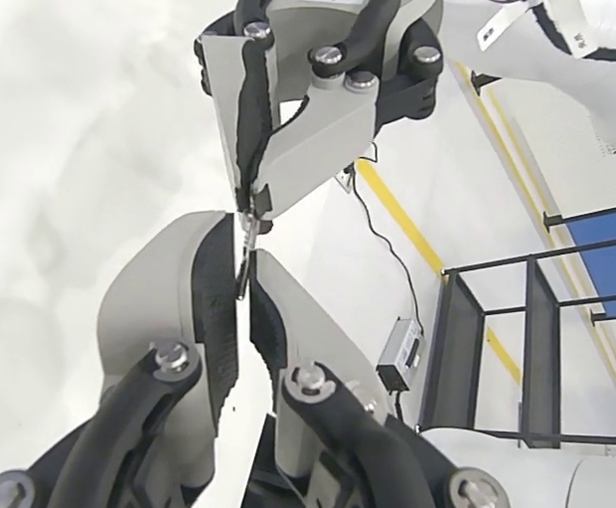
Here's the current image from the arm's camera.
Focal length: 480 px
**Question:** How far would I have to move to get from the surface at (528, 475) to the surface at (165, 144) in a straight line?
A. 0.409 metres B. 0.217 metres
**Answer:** A

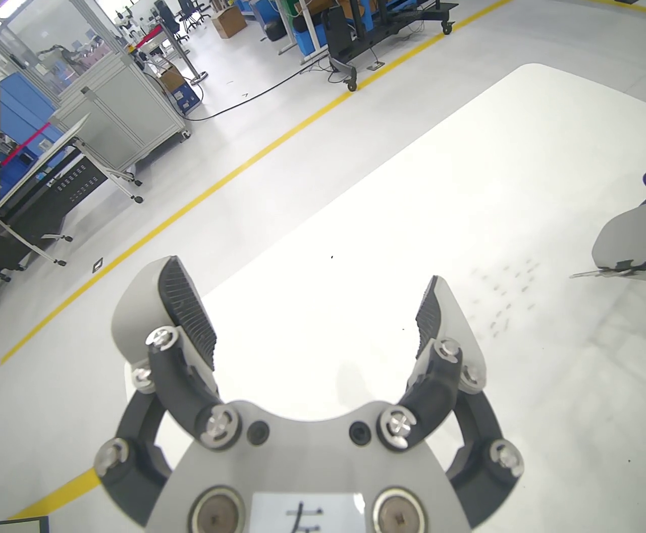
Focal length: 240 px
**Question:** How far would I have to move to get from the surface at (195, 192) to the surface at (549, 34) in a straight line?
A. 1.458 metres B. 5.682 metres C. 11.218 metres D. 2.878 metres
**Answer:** D

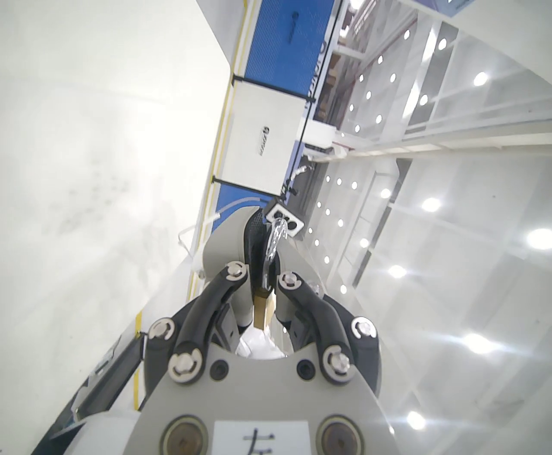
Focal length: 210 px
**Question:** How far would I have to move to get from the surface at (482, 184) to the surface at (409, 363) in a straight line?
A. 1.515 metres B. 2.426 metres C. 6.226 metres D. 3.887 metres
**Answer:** D

